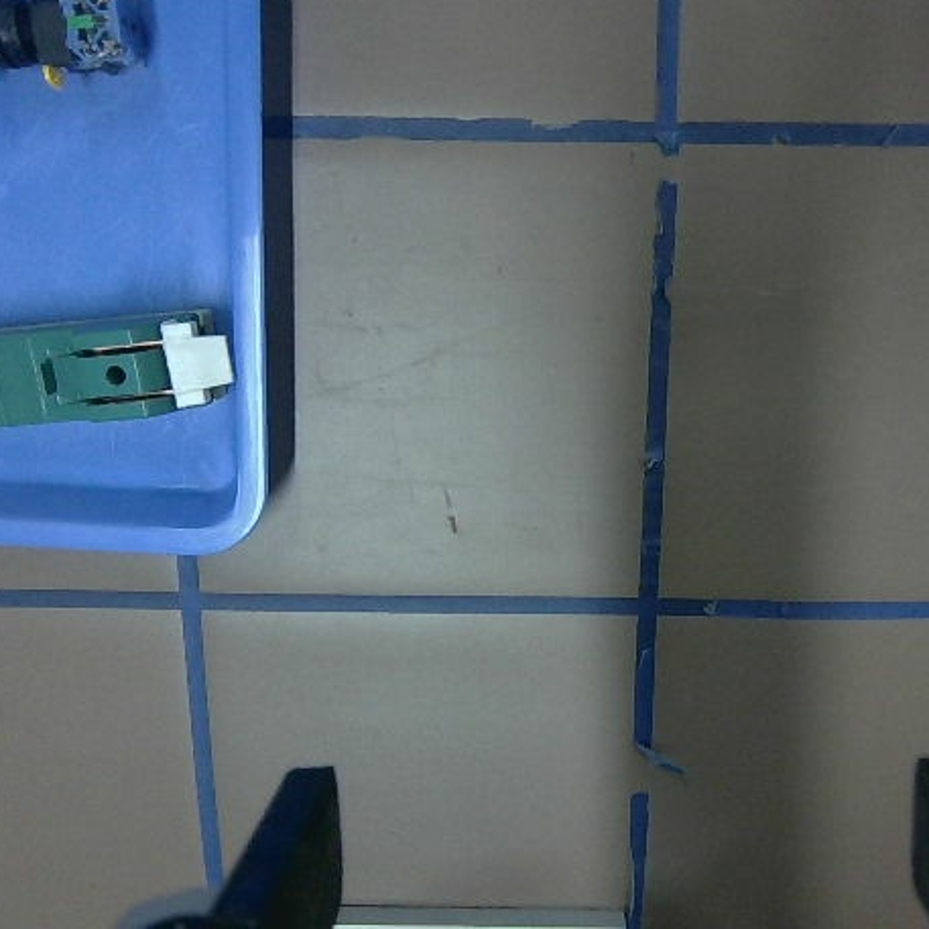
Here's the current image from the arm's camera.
lateral move to align with the blue tray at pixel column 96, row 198 = left by 22.7 cm
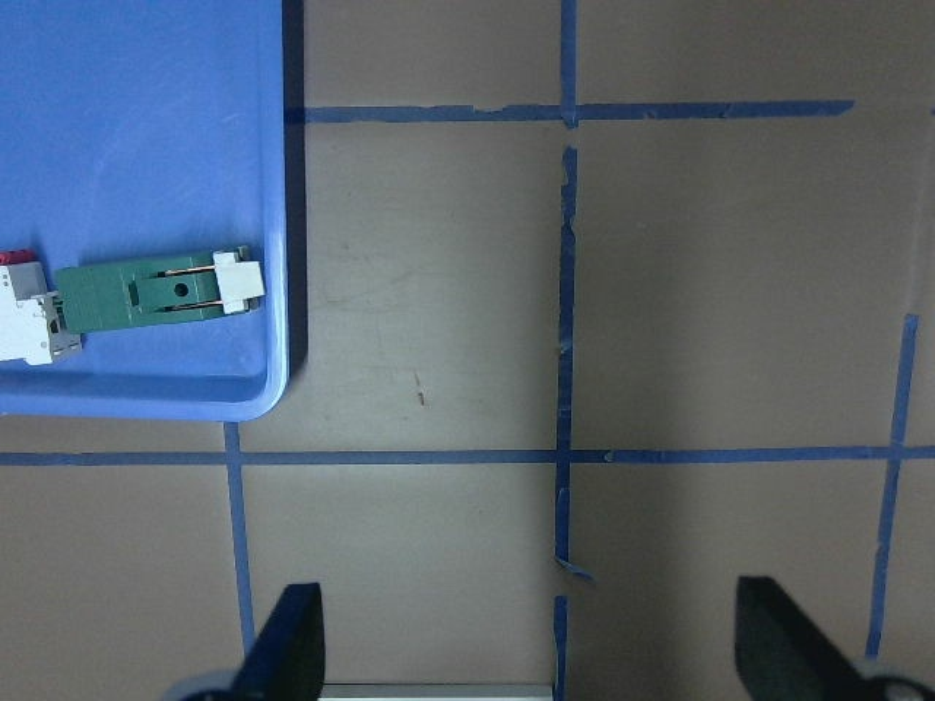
lateral move to align with the blue tray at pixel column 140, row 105 = left by 23.1 cm
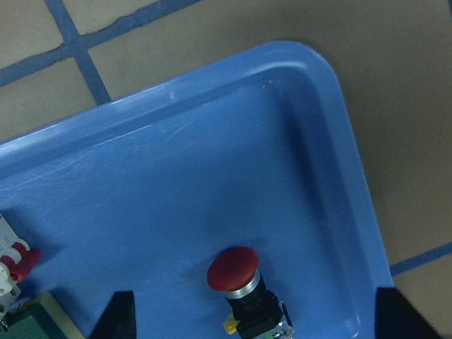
lateral move to align with the blue tray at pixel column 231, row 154 = left by 0.6 cm
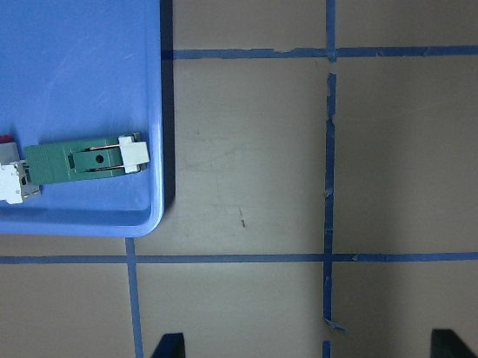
lateral move to align with the blue tray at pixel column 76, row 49 = left by 23.0 cm
